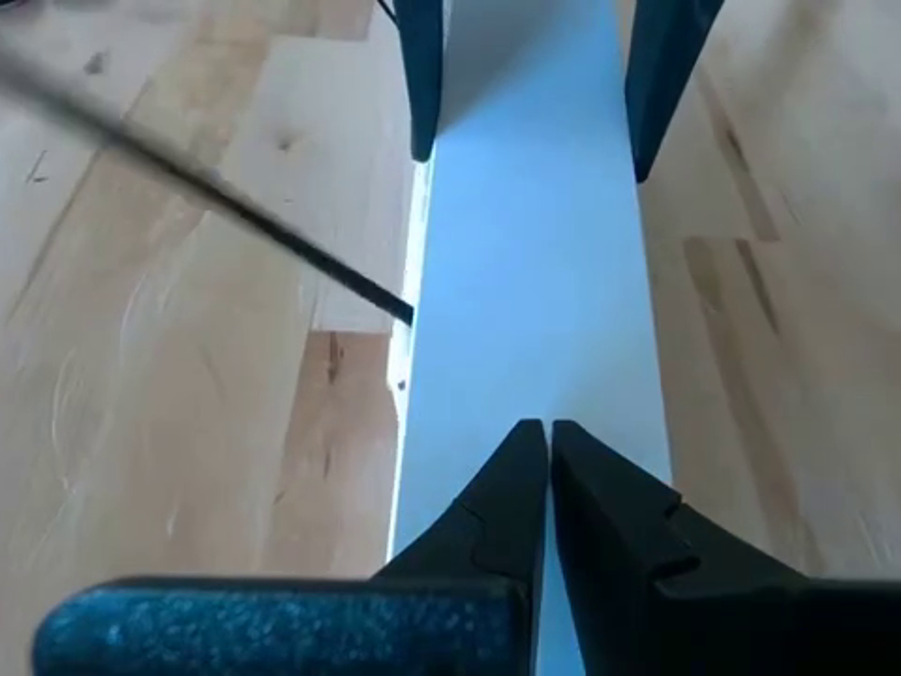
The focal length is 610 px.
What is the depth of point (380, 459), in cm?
15.3
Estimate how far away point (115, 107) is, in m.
0.219
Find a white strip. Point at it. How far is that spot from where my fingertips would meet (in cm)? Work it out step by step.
Where the fingertips would meet: pixel (540, 449), depth ≈ 11.0 cm
White strip: pixel (532, 329), depth ≈ 11.9 cm
Ahead = object depth − fingertip depth = 11.9 − 11.0 = 0.9 cm
Right of the fingertips ≈ -0.1 cm
Down from the fingertips ≈ -2.2 cm
Straight-line distance = √(ahead² + right² + down²) = √(0.9² + (-0.1)² + (-2.2)²) = 2.4 cm
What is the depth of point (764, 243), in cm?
21.4
